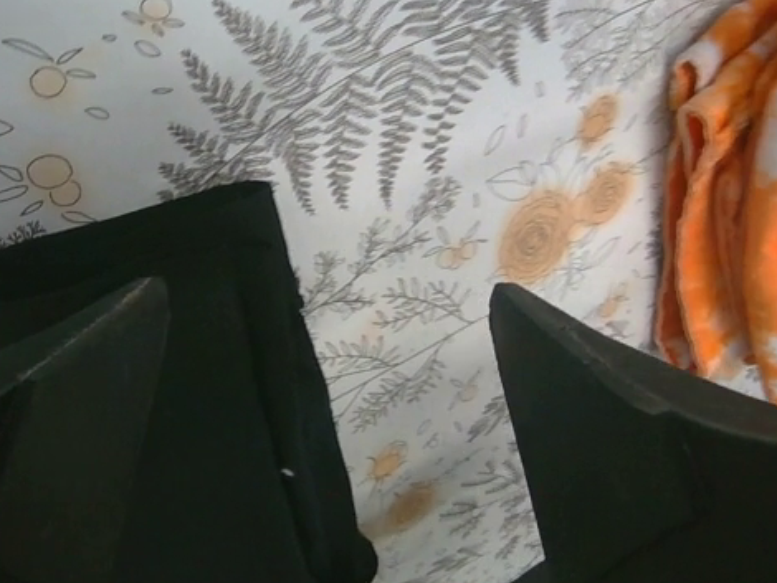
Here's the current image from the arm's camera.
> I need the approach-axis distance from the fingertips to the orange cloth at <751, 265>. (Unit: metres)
about 0.092 m
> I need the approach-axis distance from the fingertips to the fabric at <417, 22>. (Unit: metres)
about 0.102 m
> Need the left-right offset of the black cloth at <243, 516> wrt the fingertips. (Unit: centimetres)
2.9 cm left
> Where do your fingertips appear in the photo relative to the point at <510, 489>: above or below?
above
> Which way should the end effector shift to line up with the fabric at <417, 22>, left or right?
right
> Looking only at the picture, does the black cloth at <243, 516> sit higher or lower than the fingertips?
lower
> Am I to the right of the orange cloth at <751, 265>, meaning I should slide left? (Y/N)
N
